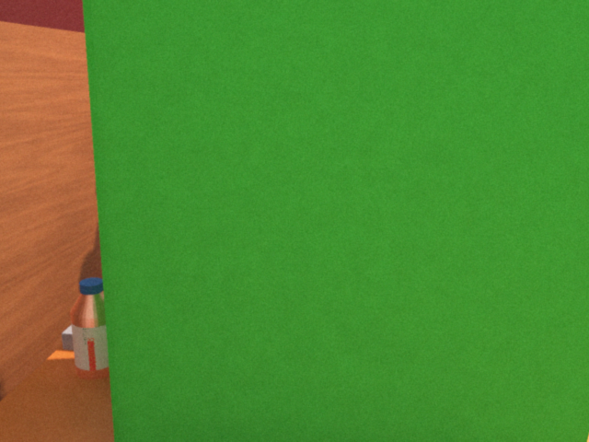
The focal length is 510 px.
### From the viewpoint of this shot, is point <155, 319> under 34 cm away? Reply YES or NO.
NO

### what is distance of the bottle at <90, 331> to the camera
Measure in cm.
The camera is 70.7 cm from the bottle at <90, 331>.

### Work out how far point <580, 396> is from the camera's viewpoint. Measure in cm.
About 53.3 cm from the camera.

